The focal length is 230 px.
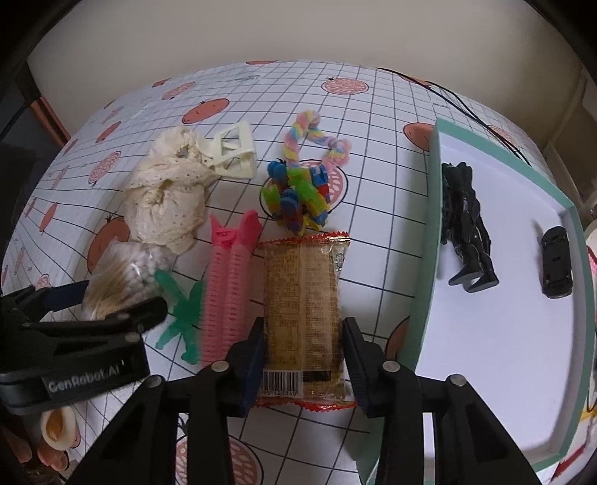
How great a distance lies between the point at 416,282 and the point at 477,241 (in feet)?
0.170

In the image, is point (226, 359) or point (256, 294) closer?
point (226, 359)

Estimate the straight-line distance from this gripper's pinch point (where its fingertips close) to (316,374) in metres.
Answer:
0.037

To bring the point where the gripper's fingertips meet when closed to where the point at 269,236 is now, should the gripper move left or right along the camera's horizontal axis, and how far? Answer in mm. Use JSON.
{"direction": "left", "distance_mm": 23}

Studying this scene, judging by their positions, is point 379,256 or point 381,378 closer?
point 381,378

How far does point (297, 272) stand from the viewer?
114 millimetres

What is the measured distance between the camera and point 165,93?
307 millimetres

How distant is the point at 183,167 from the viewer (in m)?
0.134

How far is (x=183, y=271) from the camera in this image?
147 millimetres

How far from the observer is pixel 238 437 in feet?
0.338

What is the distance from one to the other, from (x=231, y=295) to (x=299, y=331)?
40mm

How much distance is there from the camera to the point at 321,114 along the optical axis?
0.213m

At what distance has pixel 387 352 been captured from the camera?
11.9cm

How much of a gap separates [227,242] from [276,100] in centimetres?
21.8

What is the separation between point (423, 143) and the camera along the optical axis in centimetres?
19.0

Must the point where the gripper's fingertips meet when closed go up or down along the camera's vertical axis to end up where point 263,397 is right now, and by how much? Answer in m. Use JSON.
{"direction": "down", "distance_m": 0.026}

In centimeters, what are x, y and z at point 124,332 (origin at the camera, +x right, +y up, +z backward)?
(-7.9, -3.1, -7.6)

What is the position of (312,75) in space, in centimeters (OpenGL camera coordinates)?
(1.5, 28.9, -26.6)

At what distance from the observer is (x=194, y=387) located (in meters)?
0.061

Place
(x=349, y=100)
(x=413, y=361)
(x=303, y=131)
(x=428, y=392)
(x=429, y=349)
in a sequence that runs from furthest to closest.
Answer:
(x=349, y=100)
(x=303, y=131)
(x=429, y=349)
(x=413, y=361)
(x=428, y=392)

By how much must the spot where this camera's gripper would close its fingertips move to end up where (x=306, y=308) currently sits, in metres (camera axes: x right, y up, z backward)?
(0.000, 0.015, 0.022)

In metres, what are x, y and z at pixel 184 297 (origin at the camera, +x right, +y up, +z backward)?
(-0.076, -0.022, -0.134)

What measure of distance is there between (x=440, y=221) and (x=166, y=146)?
20.6 cm

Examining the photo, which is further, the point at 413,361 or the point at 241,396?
the point at 413,361

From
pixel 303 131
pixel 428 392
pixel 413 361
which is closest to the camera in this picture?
pixel 428 392

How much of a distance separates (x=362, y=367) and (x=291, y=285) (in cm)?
5.2

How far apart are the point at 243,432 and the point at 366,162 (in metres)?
0.219
